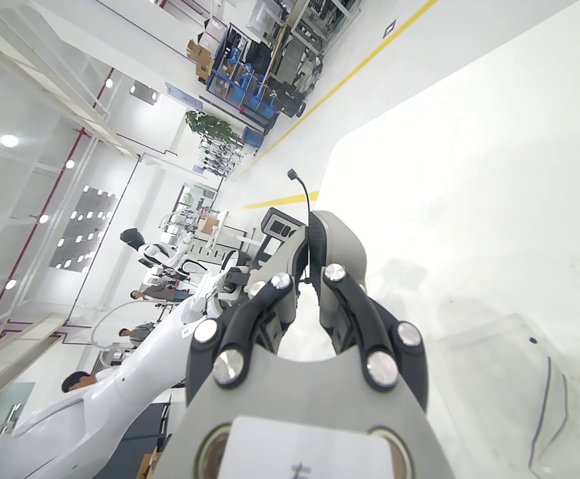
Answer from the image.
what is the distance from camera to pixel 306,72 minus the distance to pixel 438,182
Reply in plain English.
346 cm more distance.
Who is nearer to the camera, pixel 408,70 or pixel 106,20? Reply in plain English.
The closer one is pixel 408,70.
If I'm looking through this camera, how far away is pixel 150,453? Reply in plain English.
Depth: 295 cm.
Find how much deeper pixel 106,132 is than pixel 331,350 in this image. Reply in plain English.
457 cm more distance.
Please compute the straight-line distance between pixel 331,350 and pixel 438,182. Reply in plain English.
approx 32 cm
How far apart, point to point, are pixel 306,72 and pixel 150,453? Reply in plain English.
They're about 666 cm apart.
